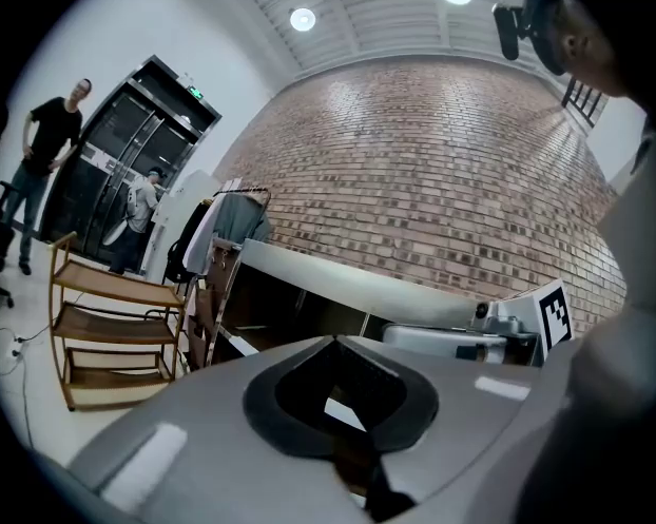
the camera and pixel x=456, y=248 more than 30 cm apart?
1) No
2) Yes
2
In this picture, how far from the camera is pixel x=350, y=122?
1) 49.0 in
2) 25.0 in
1
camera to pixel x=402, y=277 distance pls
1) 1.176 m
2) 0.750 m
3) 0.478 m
2
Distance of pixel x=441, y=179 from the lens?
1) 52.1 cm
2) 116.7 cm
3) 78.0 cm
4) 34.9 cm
3
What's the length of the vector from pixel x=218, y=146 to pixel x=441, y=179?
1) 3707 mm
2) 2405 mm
1
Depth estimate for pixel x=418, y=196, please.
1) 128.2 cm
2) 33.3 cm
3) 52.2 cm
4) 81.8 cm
4
